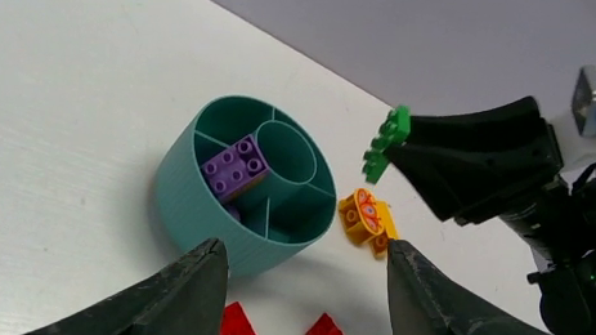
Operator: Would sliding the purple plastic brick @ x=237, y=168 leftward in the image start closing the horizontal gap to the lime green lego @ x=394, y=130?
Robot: no
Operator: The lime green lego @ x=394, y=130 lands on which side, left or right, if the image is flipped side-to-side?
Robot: left
